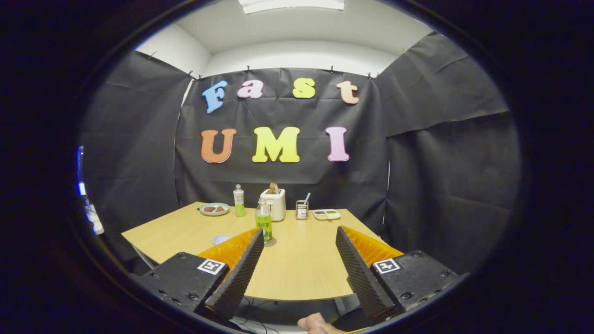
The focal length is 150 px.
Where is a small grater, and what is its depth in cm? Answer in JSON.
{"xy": [301, 210], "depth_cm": 83.2}
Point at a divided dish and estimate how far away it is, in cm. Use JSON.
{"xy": [327, 214], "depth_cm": 83.8}
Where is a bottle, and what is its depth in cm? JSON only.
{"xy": [263, 224], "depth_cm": 52.1}
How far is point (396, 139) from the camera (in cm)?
94.4
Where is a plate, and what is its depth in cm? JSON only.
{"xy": [215, 209], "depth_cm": 80.7}
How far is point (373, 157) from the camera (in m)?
1.063
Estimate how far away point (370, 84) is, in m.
1.087
